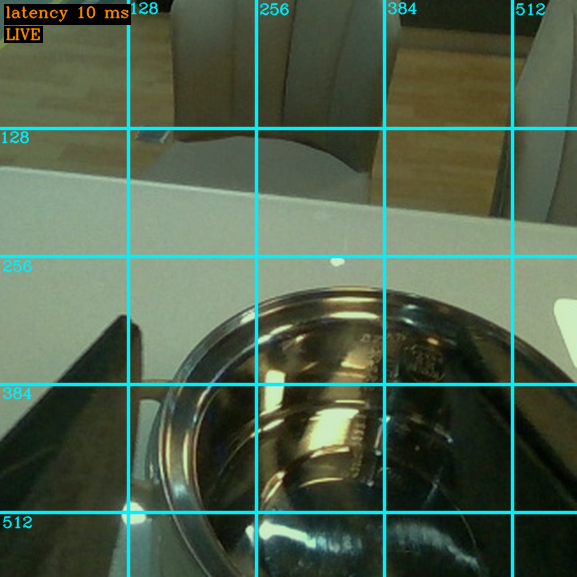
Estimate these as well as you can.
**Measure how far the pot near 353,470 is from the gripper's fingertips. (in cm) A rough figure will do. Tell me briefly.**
Roughly 38 centimeters.

